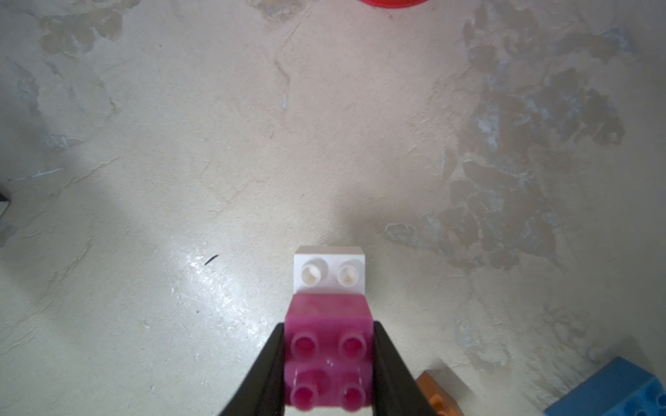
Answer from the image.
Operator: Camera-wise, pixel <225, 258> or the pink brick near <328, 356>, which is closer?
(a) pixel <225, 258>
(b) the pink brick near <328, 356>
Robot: b
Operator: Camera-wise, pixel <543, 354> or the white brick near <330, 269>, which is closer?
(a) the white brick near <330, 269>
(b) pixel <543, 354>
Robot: a
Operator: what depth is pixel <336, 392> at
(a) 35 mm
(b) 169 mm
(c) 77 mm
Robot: c
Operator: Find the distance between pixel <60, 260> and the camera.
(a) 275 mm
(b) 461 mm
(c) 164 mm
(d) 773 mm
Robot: c
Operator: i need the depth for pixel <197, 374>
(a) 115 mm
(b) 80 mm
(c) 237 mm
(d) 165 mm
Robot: d
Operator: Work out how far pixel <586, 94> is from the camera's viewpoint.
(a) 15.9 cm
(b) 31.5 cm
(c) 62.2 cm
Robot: a
